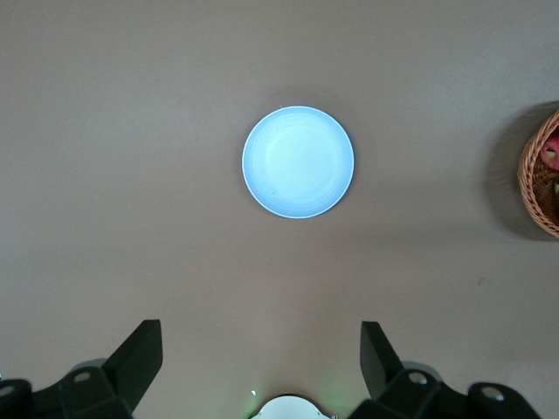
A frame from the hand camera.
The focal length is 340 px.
After a pan to centre the basket at (536, 178) that goes twice as far as needed, on which side of centre does the basket at (536, 178) end up, right or left?
Answer: left
Compared with the right side of the image, does the left side show more or less of the basket at (536, 178)?
Answer: less
